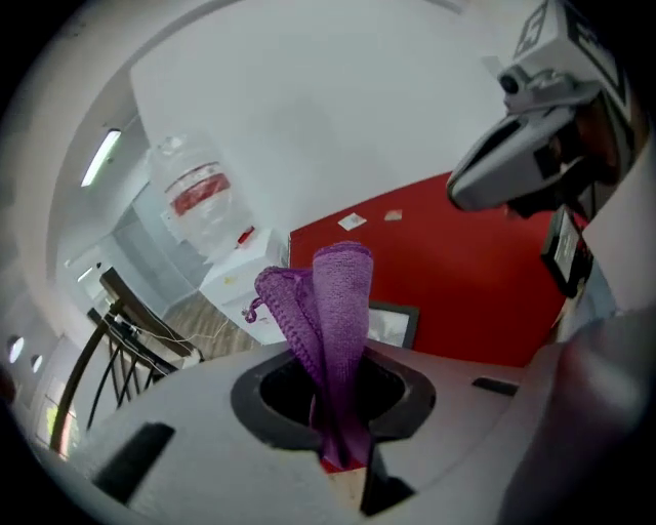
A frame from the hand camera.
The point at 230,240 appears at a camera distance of eighteen inches.
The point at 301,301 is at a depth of three inches.
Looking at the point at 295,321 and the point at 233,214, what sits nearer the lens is the point at 295,321.
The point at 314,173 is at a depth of twenty-five inches.
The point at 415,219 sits eighteen inches from the camera.
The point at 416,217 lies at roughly eighteen inches from the camera.
